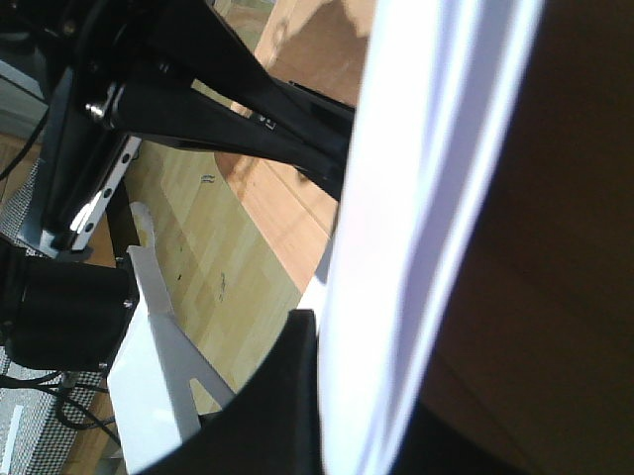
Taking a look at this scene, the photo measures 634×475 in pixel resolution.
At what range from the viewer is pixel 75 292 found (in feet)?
1.375

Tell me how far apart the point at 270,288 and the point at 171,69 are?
1.425m

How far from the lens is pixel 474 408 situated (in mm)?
178

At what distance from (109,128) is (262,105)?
0.179ft

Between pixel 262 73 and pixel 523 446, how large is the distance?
0.148 m

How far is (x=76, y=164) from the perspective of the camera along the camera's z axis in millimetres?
172

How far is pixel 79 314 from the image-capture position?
16.49 inches

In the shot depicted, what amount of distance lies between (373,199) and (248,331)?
1.582 metres

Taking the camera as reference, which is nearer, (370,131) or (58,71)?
(370,131)

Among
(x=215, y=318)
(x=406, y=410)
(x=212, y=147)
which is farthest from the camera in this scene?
(x=215, y=318)

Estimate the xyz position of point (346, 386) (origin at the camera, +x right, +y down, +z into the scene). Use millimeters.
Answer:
(5, 26, 77)

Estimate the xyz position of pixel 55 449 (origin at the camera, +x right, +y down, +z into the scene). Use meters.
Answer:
(-0.960, 0.851, 1.826)

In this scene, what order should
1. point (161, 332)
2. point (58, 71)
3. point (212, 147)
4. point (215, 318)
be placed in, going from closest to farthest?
point (58, 71), point (212, 147), point (161, 332), point (215, 318)

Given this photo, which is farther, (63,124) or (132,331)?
(132,331)

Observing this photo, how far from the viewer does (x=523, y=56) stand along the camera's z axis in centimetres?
17.4

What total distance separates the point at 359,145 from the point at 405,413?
4.9 centimetres

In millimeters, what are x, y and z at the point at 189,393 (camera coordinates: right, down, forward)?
(-108, 148, 420)

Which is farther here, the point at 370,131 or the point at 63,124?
the point at 63,124

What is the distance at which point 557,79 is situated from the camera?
7.07 inches

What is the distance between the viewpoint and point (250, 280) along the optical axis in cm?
166.4

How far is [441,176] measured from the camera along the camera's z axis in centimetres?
7.5

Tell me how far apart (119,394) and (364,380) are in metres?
0.423

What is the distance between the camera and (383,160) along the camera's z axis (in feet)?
0.275
